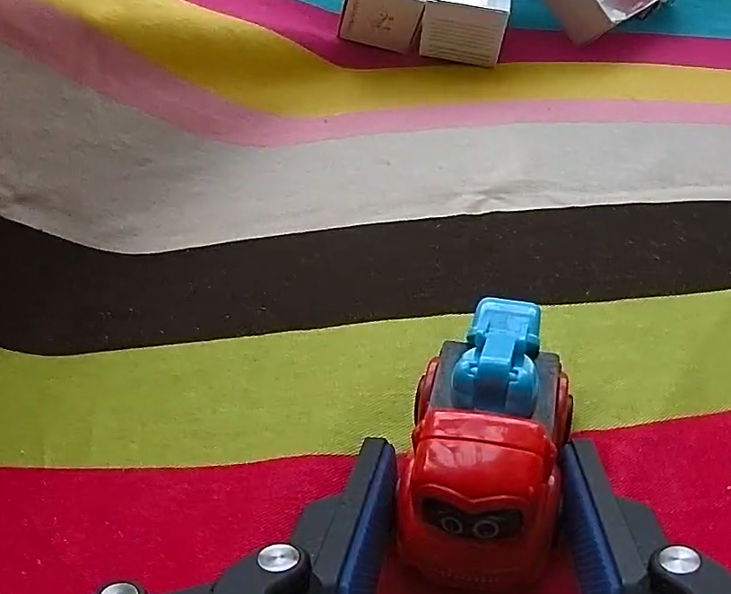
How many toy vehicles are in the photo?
One
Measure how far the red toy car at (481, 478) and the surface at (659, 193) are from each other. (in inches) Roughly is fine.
6
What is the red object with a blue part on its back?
A toy truck
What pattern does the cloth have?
Wide multicolored stripes
